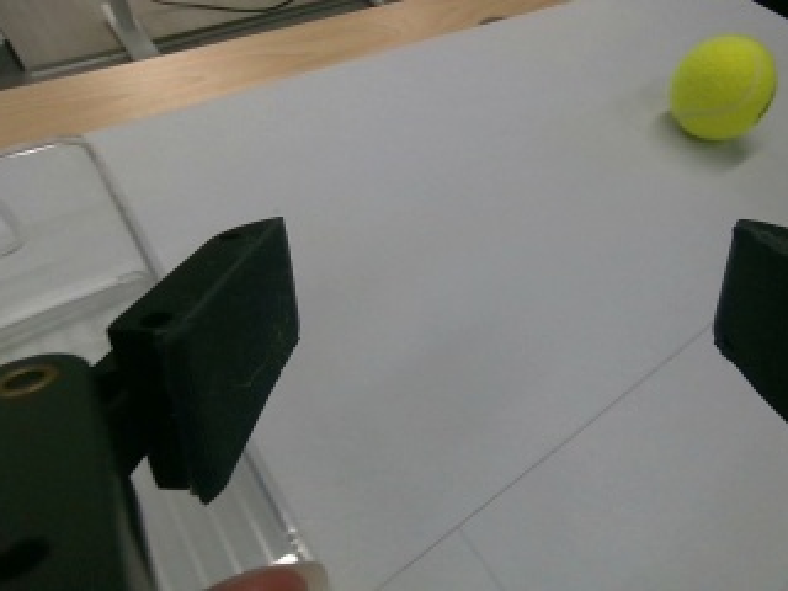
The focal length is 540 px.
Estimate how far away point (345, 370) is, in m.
0.23
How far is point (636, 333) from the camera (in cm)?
26.5
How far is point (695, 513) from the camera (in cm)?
21.4
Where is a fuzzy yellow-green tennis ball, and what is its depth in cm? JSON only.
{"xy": [725, 80], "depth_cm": 33.4}
